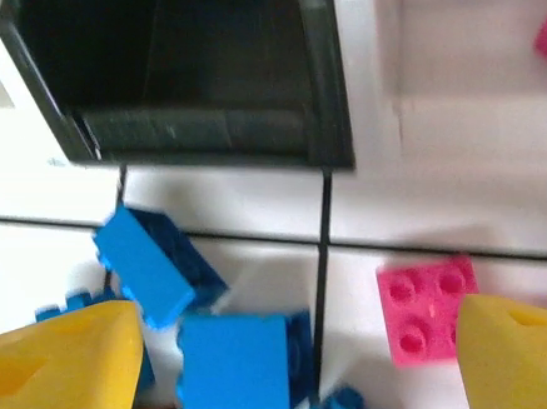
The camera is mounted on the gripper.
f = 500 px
[request] For someone standing across from the camera and looking straight back at it, is the blue brick at (248, 363) to the left or right of the pink brick at (419, 297)?
[A] left [B] right
[reply] B
[request] To push the black container at (144, 69) off the farther of the photo's left and right edges, which side of it do I poke, left or right?
[A] right [B] left
[reply] B
[request] If a robot wrongly reported which side of the pink brick at (419, 297) the blue brick at (248, 363) is on, what did it report, left or right?
[A] right [B] left
[reply] A
[request] If this photo were cut into a left photo and a right photo, which one, left or right, would the black container at (144, 69) mostly be missing from?
[A] left [B] right
[reply] B
